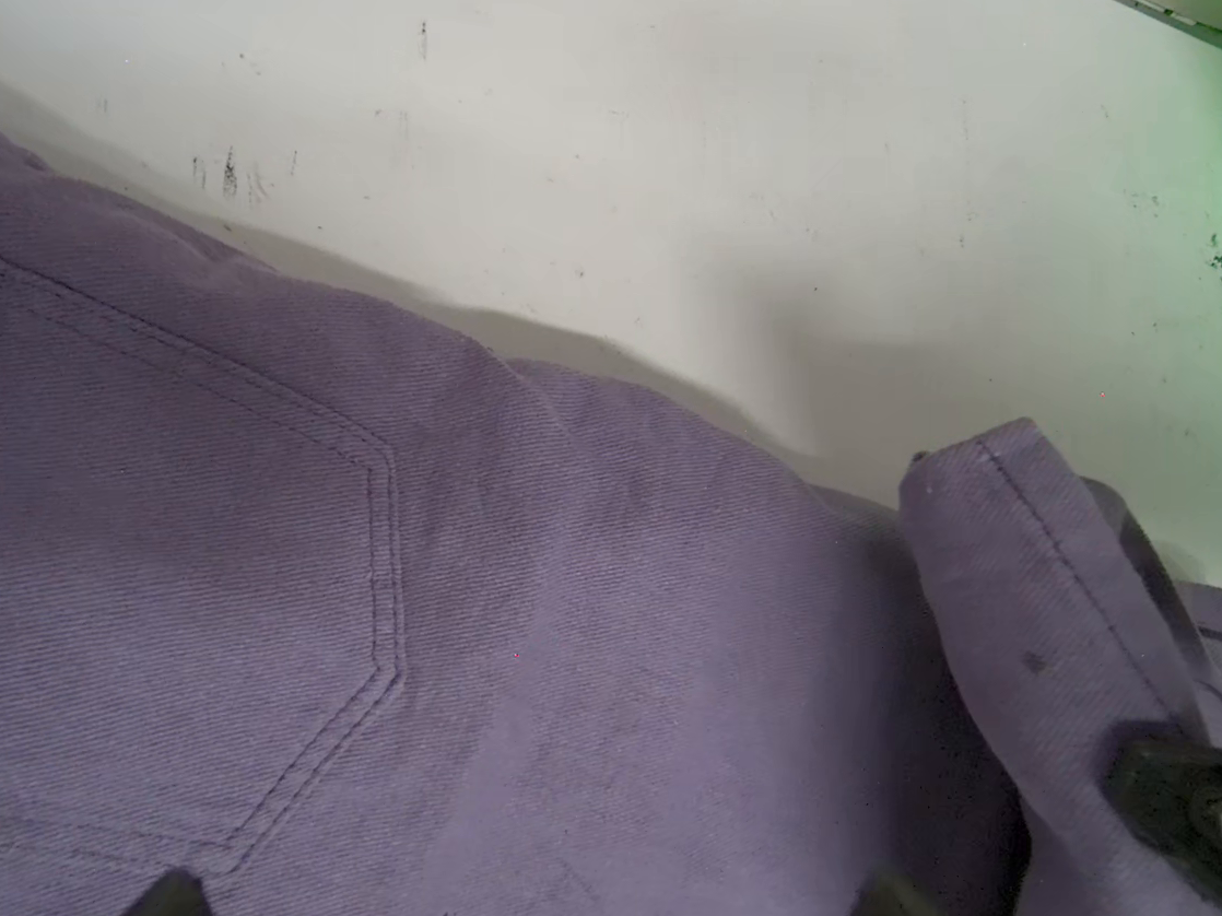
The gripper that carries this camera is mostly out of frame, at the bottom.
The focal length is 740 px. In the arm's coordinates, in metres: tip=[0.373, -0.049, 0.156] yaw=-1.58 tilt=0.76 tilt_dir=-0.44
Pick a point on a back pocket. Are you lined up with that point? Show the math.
Back pocket: pixel (115, 579)
Where the gripper would land if it went straight down: (369, 768)
Gap right in the image ≈ -0.065 m
Gap up in the image ≈ 0.046 m
Image right, in the arm's axes = (cos(yaw), sin(yaw)) = (cos(-1.58), sin(-1.58)) = (-0.009, -1.000)
Image up, in the arm's axes = (-sin(yaw), cos(yaw)) = (1.000, -0.009)
Move = gap right × image right + gap up × image up = -0.065 × (-0.009, -1.000) + 0.046 × (1.000, -0.009) = (0.047, 0.065) m
Target = tip + move = (0.373, -0.049) + (0.047, 0.065) = (0.420, 0.016) m
Distance to move = √(0.047² + 0.065²) = 0.080 m
Lined up (within 0.02 m)? 0.080 ≥ 0.02, so no
